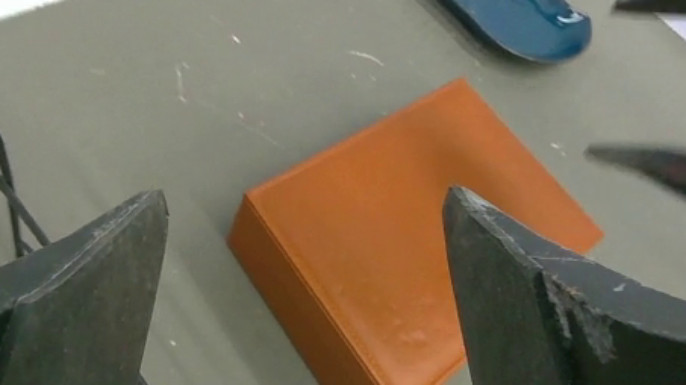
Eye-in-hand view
| Euclidean distance to the brown box at x=339, y=241 from fingertips | 25.4 centimetres |
